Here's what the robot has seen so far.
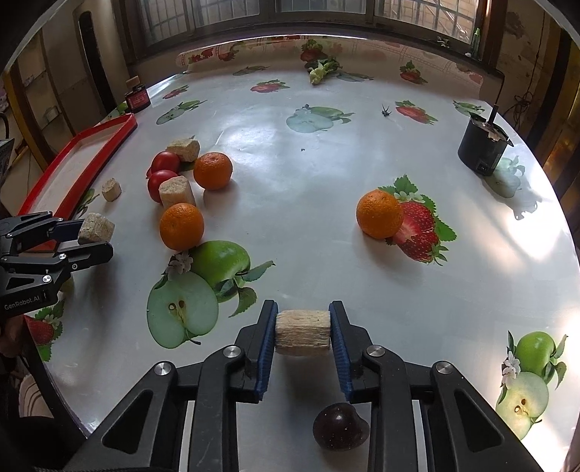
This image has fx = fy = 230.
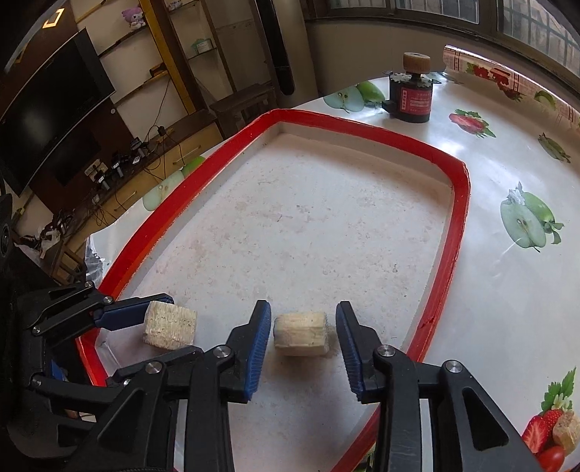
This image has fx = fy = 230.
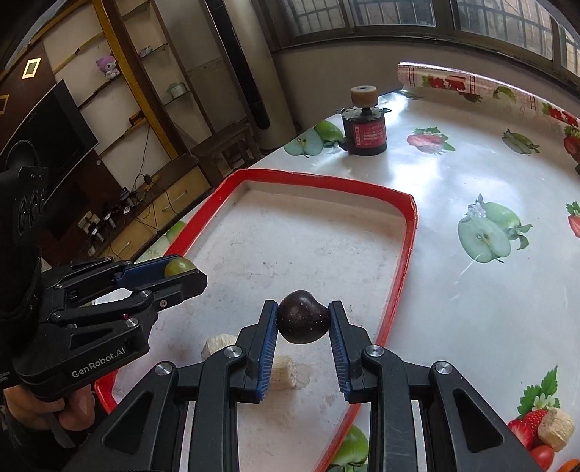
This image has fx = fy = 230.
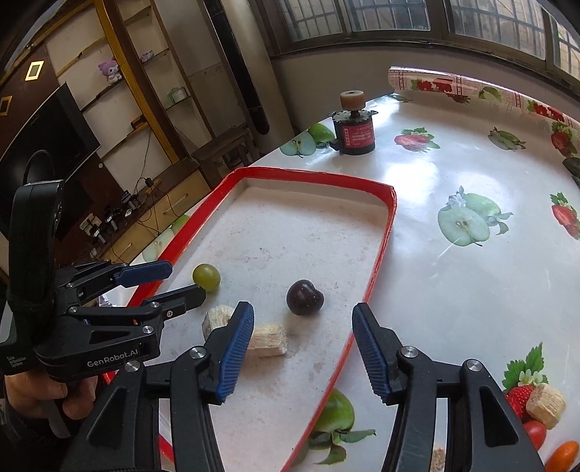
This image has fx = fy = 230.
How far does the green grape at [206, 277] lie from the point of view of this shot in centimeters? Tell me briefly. The green grape at [206, 277] sits about 20.4 centimetres away.
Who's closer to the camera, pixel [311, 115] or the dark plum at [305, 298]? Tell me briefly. The dark plum at [305, 298].
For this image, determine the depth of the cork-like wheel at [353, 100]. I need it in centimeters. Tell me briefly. The camera is 26.2 centimetres from the cork-like wheel at [353, 100].
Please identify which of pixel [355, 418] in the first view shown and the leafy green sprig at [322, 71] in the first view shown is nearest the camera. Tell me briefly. Pixel [355, 418] in the first view shown is closer.
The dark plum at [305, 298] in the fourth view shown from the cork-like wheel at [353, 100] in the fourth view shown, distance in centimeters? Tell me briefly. About 25.4 centimetres, straight-line.
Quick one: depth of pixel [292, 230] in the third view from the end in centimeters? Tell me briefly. 17.0 centimetres or so.
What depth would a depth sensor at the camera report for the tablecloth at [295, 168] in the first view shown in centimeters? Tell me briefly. It's about 21.9 centimetres away.
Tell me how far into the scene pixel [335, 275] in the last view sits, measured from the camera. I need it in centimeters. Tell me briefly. Estimated at 19.4 centimetres.
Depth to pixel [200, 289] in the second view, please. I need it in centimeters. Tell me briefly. About 15.6 centimetres.
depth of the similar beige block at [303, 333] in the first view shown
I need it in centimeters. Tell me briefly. Roughly 10.5 centimetres.
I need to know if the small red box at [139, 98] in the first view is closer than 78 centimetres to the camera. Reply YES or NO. YES.
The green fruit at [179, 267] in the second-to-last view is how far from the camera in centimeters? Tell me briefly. Approximately 16.2 centimetres.
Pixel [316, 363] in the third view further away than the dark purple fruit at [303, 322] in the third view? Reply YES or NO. YES.
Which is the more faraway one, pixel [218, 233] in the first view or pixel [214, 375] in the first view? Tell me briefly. Pixel [218, 233] in the first view is further.
